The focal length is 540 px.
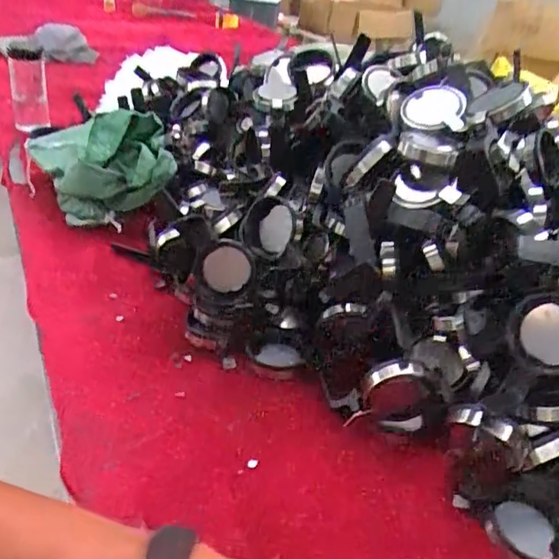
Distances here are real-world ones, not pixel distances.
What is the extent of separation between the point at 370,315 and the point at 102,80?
107.3 centimetres

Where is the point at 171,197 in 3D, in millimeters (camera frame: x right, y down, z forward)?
(-148, -112, 749)

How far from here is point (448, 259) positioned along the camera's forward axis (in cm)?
56.0

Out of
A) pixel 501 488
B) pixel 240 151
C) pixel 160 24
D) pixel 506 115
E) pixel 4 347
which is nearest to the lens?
pixel 501 488

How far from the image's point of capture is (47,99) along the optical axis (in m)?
1.099

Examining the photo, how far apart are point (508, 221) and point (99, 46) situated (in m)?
1.478

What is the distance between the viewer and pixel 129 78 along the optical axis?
1.217 metres

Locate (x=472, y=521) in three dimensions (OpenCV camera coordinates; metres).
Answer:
(0.170, 0.214, 0.479)

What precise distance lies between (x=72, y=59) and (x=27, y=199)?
0.666 meters

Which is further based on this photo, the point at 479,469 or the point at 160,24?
the point at 160,24

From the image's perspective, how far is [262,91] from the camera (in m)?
0.796

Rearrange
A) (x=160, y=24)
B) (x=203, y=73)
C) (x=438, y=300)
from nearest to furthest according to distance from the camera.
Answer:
1. (x=438, y=300)
2. (x=203, y=73)
3. (x=160, y=24)

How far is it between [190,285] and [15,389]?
1.359 m

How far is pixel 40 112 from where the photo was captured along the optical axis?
3.611ft

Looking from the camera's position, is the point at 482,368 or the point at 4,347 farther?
the point at 4,347

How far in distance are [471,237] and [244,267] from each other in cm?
24.6

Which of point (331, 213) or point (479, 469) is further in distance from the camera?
point (331, 213)

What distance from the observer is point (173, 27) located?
6.562 feet

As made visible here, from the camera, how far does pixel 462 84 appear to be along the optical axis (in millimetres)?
606

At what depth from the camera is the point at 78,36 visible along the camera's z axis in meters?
1.376

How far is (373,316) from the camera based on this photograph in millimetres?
558

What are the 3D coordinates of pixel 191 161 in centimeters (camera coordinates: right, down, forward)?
(-14.4, -19.4, 89.2)

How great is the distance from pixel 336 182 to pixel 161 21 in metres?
1.839
